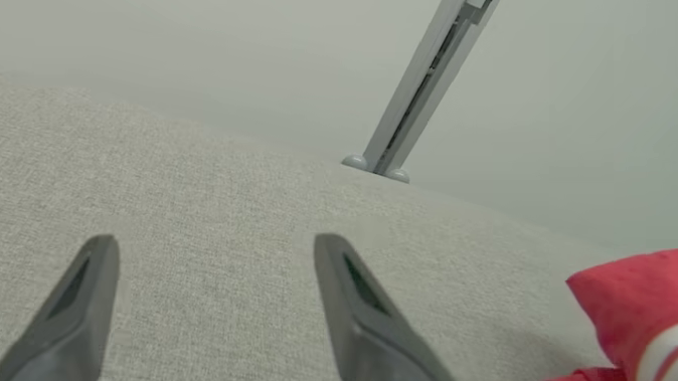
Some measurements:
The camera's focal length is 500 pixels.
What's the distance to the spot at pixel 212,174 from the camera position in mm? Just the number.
326

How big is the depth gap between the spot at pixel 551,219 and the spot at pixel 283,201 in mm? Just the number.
540

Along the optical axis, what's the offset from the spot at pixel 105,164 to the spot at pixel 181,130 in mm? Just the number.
91

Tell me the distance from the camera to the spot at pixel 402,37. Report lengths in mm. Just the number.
681

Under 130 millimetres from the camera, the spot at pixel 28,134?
No.

